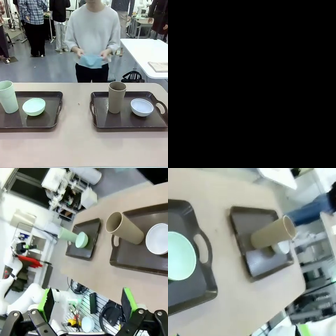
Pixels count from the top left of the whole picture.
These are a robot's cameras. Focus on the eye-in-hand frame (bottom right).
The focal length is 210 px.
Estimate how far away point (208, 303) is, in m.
0.564
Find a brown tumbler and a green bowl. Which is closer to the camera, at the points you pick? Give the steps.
Brown tumbler: pixel (271, 234), depth: about 73.2 cm
Green bowl: pixel (174, 256), depth: about 46.9 cm
Comparison: 46.9 < 73.2
Closer: green bowl
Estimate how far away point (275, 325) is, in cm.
101.6
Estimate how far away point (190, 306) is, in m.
0.490
